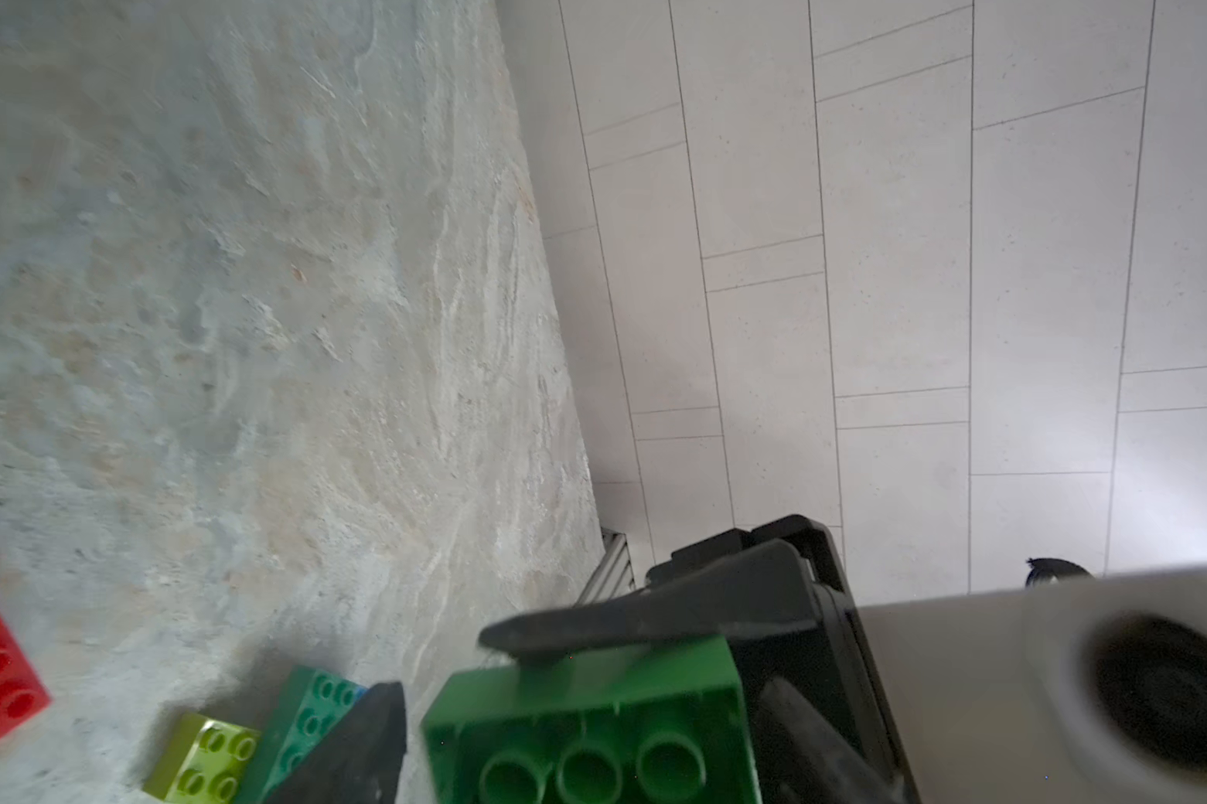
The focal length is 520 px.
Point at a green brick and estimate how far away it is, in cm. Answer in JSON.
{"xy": [211, 749], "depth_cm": 24.6}
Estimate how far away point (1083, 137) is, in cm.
47.4
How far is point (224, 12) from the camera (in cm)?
28.8
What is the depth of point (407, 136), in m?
0.41
